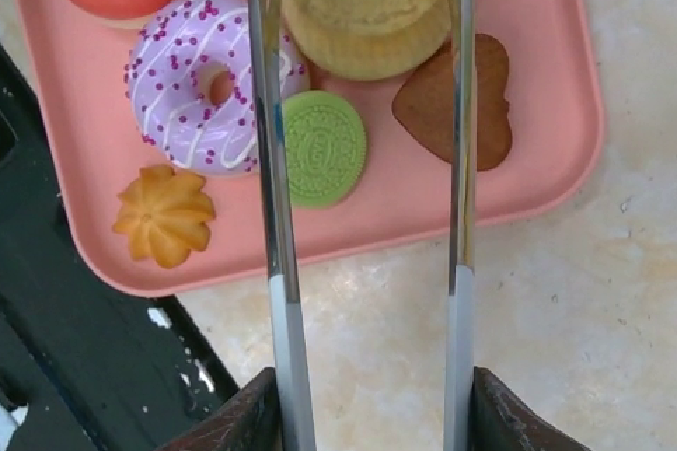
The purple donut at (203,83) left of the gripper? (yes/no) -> Yes
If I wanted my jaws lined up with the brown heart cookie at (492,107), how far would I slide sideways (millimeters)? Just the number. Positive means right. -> 41
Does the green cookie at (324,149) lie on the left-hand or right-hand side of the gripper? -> left
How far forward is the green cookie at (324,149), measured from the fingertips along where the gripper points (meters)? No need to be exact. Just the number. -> 0.11
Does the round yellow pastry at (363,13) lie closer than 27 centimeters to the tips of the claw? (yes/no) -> Yes
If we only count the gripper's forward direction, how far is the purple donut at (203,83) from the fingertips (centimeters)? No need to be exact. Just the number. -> 13
